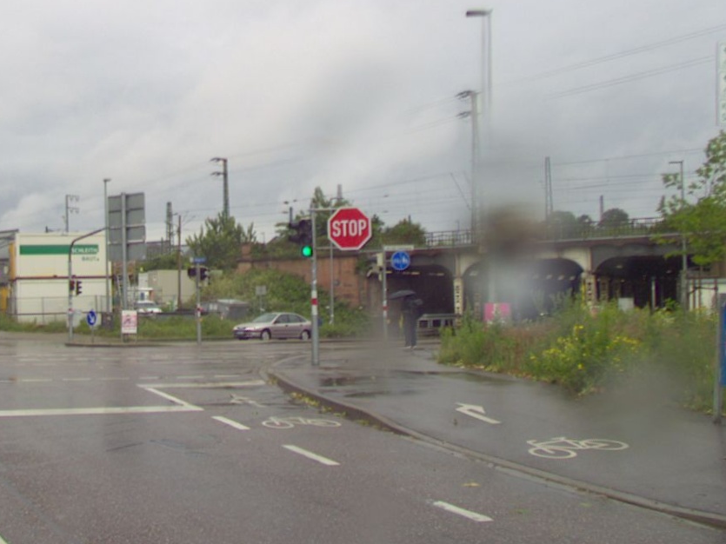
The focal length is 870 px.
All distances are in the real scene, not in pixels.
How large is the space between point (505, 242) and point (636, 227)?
7.07m

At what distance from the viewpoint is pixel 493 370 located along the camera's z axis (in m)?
15.5

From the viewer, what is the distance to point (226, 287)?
209 ft

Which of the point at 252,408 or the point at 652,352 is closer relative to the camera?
the point at 252,408

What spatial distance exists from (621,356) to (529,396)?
7.49 feet

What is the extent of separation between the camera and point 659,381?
36.7 feet

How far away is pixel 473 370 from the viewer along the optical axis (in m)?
16.4

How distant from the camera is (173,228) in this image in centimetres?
6318

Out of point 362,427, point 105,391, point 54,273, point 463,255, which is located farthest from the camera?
point 463,255

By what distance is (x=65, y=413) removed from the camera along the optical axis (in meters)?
9.99

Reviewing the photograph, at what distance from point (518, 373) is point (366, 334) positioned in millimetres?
44379

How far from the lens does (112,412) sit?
33.7 ft

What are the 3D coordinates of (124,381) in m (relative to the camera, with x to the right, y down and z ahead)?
(-4.03, 1.82, 14.31)

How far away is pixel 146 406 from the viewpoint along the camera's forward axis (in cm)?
1083

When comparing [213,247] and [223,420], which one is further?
[213,247]

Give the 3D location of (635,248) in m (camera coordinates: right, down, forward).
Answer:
(14.82, -1.24, 54.01)

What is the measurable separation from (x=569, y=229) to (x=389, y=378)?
93.3 ft

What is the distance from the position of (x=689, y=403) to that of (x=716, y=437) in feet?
1.54

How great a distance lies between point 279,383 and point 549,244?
42.9m

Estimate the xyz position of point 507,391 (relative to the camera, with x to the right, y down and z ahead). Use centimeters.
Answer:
(238, 202, 1597)

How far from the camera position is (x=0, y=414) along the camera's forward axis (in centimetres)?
980

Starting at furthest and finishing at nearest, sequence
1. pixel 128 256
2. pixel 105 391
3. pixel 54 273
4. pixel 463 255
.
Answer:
1. pixel 463 255
2. pixel 54 273
3. pixel 128 256
4. pixel 105 391

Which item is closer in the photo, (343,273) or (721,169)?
(721,169)
